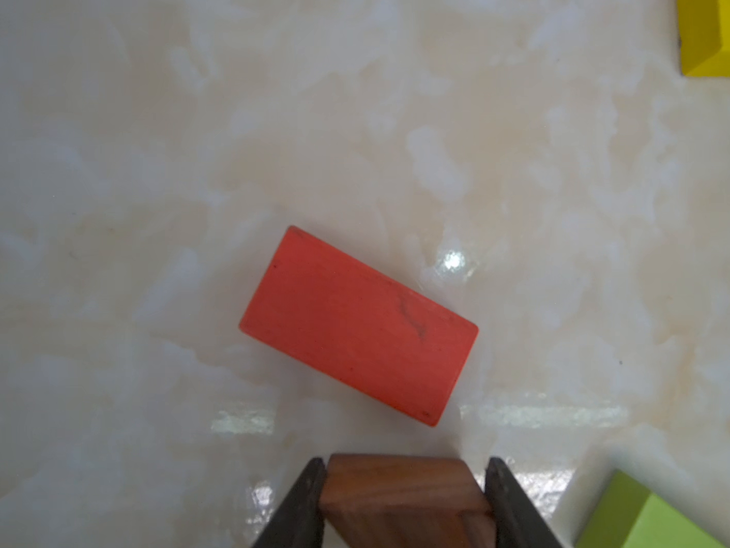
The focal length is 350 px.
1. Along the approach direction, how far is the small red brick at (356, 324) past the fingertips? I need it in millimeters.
17 mm
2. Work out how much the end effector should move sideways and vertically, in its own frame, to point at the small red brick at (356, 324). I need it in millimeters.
left 14 mm, then up 36 mm
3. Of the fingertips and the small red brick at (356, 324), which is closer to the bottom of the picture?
the fingertips
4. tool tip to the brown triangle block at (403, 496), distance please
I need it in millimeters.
17 mm
